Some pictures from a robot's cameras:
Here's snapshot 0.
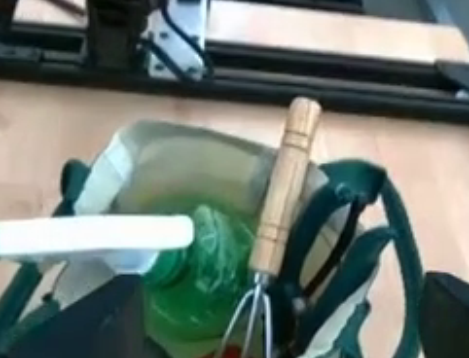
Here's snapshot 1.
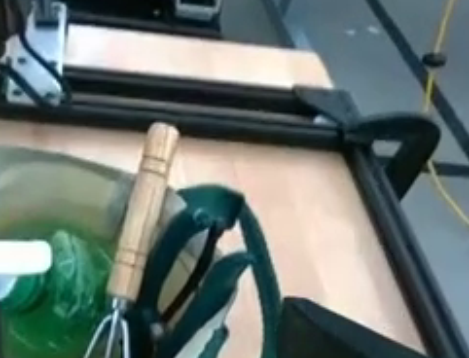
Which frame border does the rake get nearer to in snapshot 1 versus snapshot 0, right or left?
Left.

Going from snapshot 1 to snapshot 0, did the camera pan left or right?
Left.

